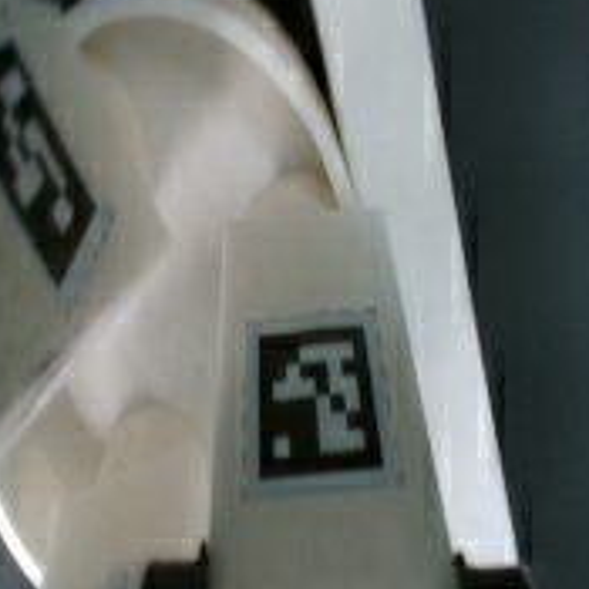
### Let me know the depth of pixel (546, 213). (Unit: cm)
Roughly 16.0 cm

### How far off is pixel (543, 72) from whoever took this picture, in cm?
Roughly 15.0 cm

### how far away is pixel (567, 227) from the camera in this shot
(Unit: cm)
Roughly 16.2 cm

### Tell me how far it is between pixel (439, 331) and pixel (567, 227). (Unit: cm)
Roughly 5.7 cm

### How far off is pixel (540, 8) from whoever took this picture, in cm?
Roughly 14.5 cm

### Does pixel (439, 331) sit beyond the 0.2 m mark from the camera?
No

